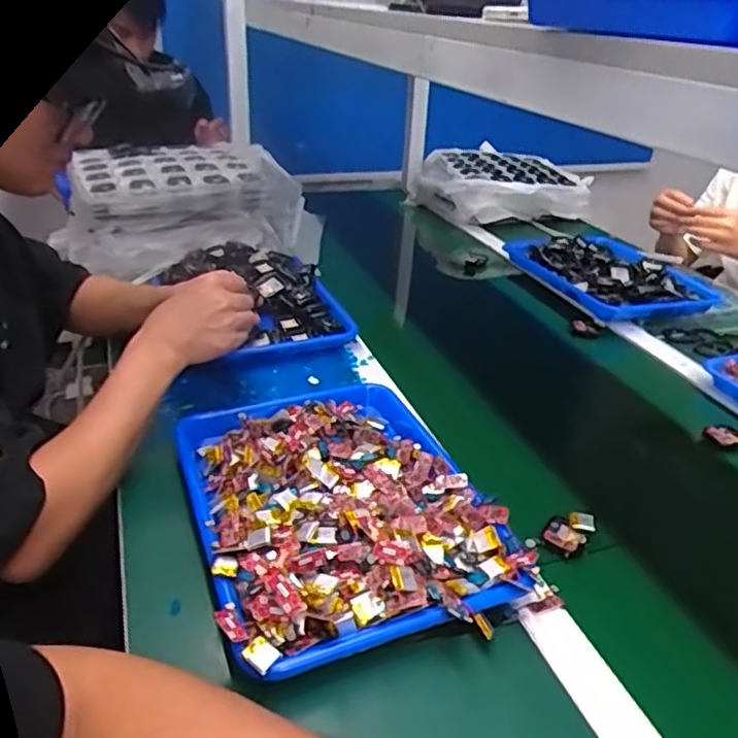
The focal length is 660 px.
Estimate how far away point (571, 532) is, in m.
0.607
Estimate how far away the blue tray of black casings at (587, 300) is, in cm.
114.9
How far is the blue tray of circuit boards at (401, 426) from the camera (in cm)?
61.3
